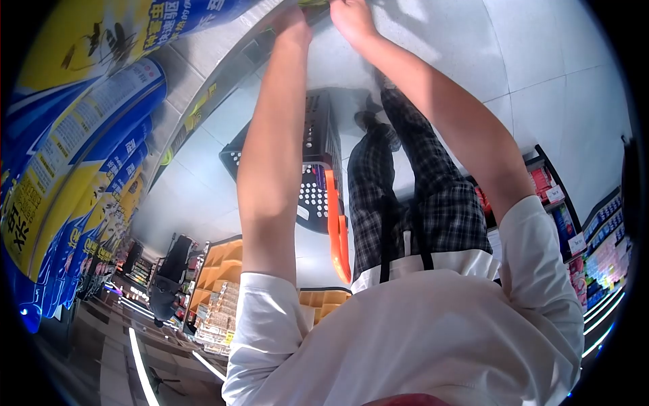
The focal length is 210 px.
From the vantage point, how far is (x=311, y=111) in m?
0.776

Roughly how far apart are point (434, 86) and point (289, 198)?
22.9cm

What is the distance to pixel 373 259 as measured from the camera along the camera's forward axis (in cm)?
52.0

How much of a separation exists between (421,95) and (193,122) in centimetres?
68.4

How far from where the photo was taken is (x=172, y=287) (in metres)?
2.339

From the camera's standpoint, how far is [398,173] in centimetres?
130.0

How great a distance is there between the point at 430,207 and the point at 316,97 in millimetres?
690

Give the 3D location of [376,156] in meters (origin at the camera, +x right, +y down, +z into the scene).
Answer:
(0.207, -0.123, 0.724)

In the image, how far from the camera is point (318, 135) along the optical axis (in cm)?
64.7

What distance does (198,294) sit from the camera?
238.4cm

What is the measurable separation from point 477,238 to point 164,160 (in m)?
0.860

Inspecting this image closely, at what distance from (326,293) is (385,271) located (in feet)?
1.167

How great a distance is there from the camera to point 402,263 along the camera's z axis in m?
0.433

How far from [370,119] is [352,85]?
0.205 meters

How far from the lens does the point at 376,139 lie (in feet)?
2.863

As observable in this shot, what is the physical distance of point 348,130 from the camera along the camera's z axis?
3.856 feet

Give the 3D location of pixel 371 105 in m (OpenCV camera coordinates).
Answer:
(0.275, -0.447, 1.013)

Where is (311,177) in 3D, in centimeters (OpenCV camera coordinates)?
(-3.6, -6.7, 101.1)
